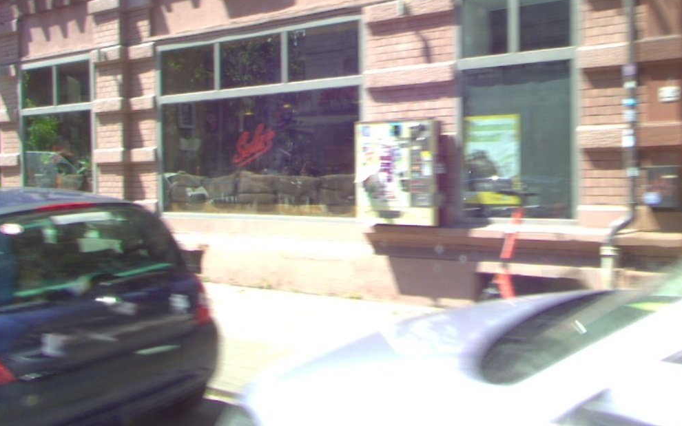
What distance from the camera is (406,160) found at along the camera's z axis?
6.83 meters

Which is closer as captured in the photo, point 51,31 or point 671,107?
point 671,107

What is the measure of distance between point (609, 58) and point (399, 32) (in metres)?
2.33

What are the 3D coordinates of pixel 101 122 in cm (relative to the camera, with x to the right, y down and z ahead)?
(-343, -127, 1023)

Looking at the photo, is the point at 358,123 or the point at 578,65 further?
the point at 358,123

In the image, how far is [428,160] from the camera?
695cm

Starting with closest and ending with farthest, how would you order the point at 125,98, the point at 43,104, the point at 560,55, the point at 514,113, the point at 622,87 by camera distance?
the point at 622,87 < the point at 560,55 < the point at 514,113 < the point at 125,98 < the point at 43,104

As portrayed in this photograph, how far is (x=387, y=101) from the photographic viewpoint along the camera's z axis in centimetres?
724

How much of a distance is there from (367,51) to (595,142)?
2.78 m

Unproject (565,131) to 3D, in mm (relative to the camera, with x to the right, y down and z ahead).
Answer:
(2070, -726, 6006)

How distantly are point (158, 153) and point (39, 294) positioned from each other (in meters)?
6.41

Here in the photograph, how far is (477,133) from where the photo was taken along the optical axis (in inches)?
261

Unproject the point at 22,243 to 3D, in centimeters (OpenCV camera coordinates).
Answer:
(-163, 14, 371)

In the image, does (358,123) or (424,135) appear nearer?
(424,135)

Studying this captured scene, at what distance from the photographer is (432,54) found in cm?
688

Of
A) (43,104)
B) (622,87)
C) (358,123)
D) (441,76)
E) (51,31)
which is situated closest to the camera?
(622,87)

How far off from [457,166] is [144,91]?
5100 mm

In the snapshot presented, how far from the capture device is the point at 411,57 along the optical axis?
7011 millimetres

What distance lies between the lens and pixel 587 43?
19.2ft

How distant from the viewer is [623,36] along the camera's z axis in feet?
18.1

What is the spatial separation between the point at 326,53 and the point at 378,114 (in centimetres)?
625

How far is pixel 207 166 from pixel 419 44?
5.19 m

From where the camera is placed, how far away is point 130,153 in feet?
32.7
